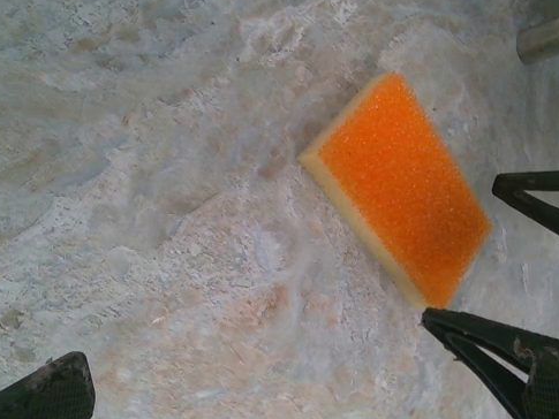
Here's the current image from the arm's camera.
Along the optical axis, what's the offset from point (197, 143) to point (460, 169)? Reply in plain English.
Answer:
Compared with point (197, 143), point (460, 169) is farther from the lens by 0.091 metres.
Along the optical axis, what's the offset from point (213, 123) to point (433, 391)? Reply in plain English.
Answer:
Compared with point (213, 123), point (433, 391) is farther from the lens by 0.066 metres.
Along the optical axis, what's the offset from point (53, 383) to point (374, 238)? Reply in plain English.
Answer:
Compared with point (53, 383), point (374, 238) is farther from the lens by 0.141 metres.
What distance is the sponge at (397, 187) from the camera at? Reply in plain English.
Answer:
In camera coordinates, the sponge at (397, 187) has a depth of 0.227 metres.
How far away from the viewer does point (131, 24) sit? Reply in plain English.
Answer:
The depth of point (131, 24) is 0.181 metres.
